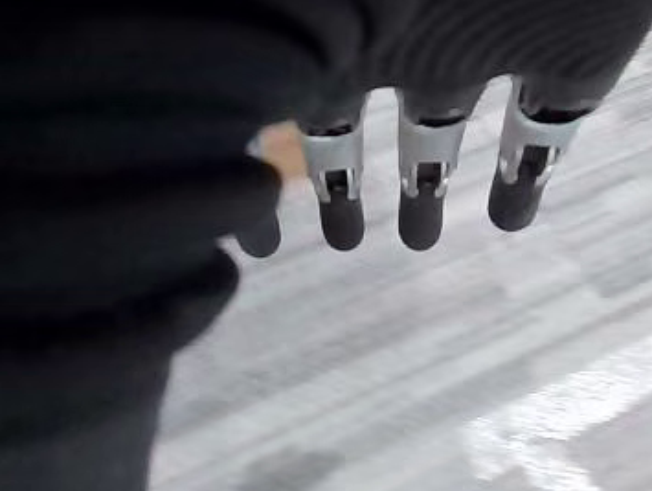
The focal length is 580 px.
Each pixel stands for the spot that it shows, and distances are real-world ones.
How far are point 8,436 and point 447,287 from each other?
2.095 feet

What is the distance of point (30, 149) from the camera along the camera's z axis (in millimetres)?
56

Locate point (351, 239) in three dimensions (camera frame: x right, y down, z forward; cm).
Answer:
(1.1, -0.2, 25.4)

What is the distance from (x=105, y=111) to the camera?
0.057m

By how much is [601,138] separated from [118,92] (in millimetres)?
831

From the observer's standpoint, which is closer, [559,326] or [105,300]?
[105,300]

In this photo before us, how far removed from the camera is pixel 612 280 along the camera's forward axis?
2.278 ft

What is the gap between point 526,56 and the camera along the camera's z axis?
3.51 inches

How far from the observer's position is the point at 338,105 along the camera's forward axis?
116mm

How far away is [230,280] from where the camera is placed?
7.2 centimetres

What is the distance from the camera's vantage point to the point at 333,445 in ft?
1.941

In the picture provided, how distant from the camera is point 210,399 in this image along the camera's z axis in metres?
0.602

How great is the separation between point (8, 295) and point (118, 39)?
0.027m

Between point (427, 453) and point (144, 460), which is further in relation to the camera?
point (427, 453)

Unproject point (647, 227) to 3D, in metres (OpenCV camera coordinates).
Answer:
(0.397, -0.022, 0.728)

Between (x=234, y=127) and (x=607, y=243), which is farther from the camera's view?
(x=607, y=243)

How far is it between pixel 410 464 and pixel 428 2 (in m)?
0.587

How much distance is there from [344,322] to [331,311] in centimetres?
1.9

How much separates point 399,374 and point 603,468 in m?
0.235

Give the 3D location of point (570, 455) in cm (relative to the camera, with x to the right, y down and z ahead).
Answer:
(26.1, 22.4, 61.3)

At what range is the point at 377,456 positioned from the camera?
1.954 ft
